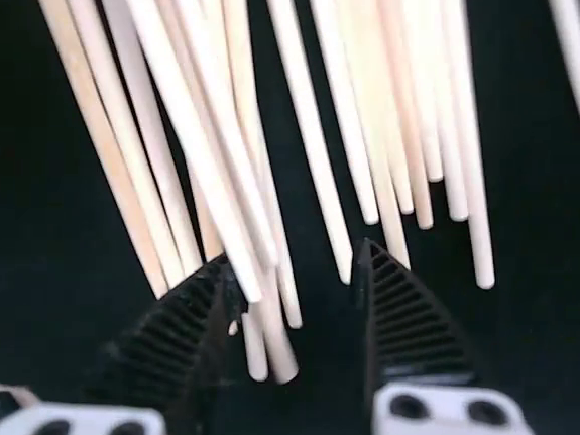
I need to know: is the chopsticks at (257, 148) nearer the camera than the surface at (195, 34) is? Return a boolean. False
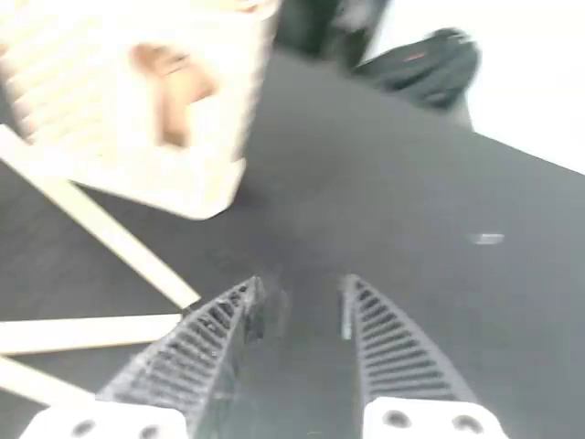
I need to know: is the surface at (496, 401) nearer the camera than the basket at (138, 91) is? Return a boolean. False
